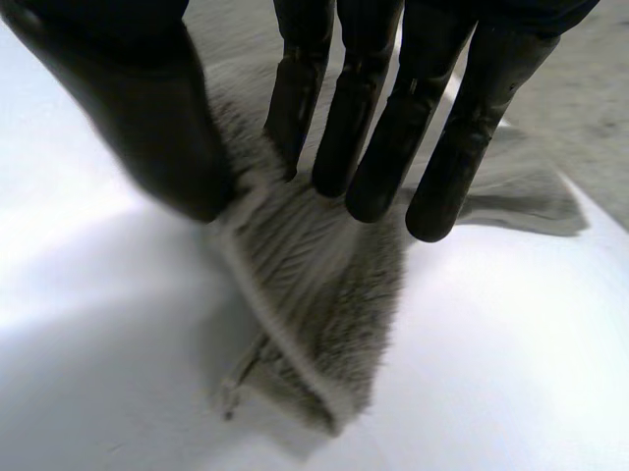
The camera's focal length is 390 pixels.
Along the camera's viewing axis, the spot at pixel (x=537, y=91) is 543mm out.
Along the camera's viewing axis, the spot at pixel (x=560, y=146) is 537mm out.
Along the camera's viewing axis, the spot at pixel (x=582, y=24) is 495mm out.
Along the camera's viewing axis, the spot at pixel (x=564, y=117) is 527mm out.
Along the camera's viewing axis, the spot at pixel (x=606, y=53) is 484mm out.
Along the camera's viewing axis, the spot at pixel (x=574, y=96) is 515mm out.
